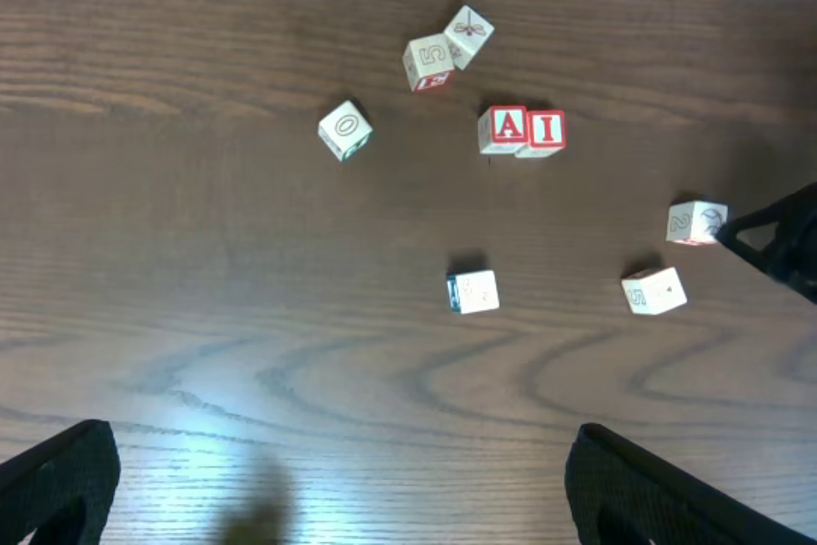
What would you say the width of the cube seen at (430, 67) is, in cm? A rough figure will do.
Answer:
4 centimeters
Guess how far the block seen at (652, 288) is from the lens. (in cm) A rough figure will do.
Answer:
39 centimeters
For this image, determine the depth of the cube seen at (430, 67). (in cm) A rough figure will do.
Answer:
38 centimeters
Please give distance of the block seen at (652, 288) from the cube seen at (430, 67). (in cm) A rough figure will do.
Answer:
25 centimeters
